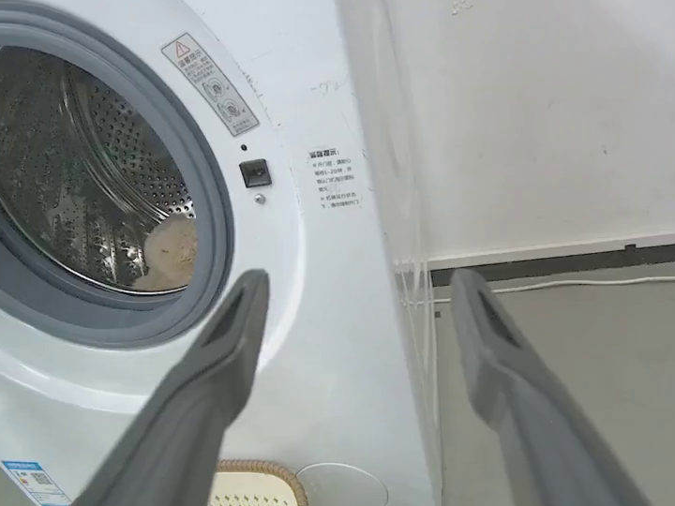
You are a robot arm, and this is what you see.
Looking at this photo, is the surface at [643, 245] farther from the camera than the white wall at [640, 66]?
Yes

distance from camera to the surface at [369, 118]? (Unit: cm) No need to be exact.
35 centimeters

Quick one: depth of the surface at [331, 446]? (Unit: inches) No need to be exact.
20 inches

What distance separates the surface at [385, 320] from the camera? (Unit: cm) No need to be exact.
40 centimeters

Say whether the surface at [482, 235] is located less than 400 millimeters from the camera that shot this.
No

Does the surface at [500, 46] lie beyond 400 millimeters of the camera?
Yes

